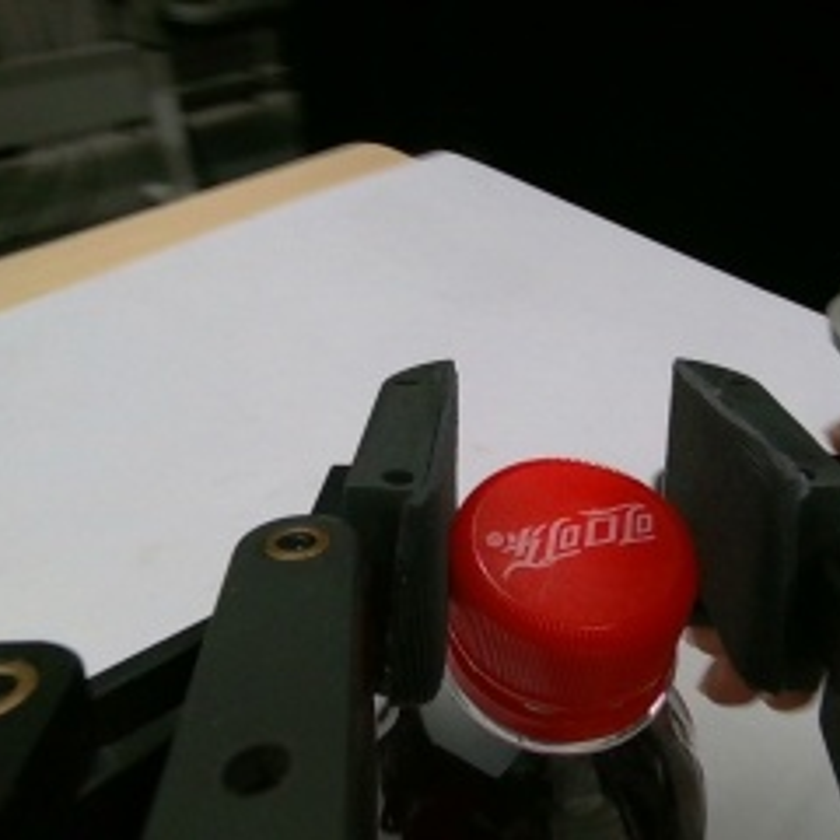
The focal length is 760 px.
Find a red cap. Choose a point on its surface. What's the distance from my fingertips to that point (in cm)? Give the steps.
Where the fingertips would meet: pixel (579, 434), depth ≈ 11.2 cm
Red cap: pixel (568, 540), depth ≈ 8.5 cm
Ahead = object depth − fingertip depth = 8.5 − 11.2 = -2.7 cm
Right of the fingertips ≈ -0.3 cm
Down from the fingertips ≈ 1.2 cm
Total distance = √(ahead² + right² + down²) = √((-2.7)² + (-0.3)² + 1.2²) = 3.0 cm
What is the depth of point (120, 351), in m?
0.415
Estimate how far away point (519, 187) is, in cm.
59.8
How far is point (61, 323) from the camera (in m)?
0.429
